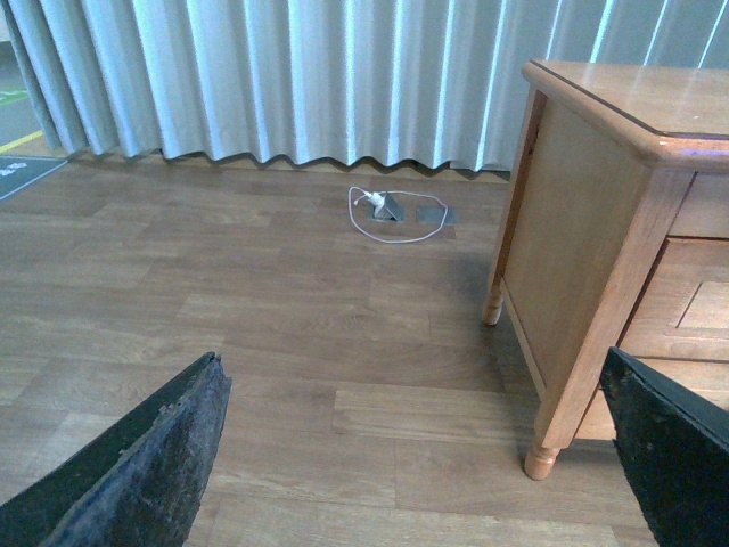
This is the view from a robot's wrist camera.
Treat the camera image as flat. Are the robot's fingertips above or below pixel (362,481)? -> The robot's fingertips appear above pixel (362,481) in the camera image.
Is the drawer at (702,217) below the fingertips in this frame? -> No.
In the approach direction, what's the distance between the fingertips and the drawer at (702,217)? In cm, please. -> About 30.7 centimetres, forward only.
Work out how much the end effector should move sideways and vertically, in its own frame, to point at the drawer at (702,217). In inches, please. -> It's 11.8 inches to the right and 3.5 inches down in the gripper's frame.
